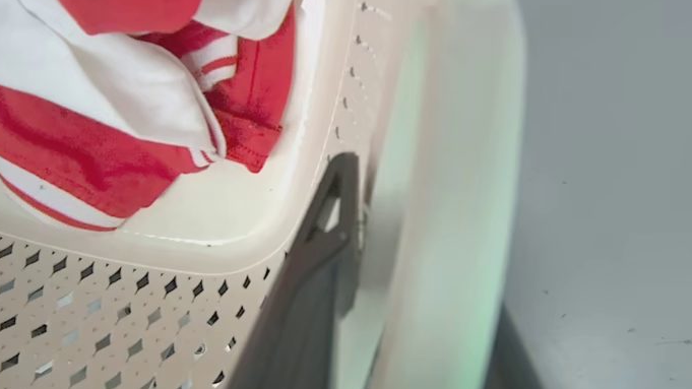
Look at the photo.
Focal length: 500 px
Question: What's the camera's distance to pixel (621, 219)? Report lengths in cm. Return JSON.
Answer: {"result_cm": 41.9}

Question: Please estimate how far pixel (567, 125) lies from pixel (596, 257). Report lengths in cm. Return JSON.
Answer: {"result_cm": 11.8}

Question: what is distance of pixel (552, 299) to the camera
Report lengths in cm. Return JSON.
Answer: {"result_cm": 43.3}

Question: Pixel (574, 207) is how far from the camera? Report lengths in cm. Return JSON.
Answer: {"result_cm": 41.6}

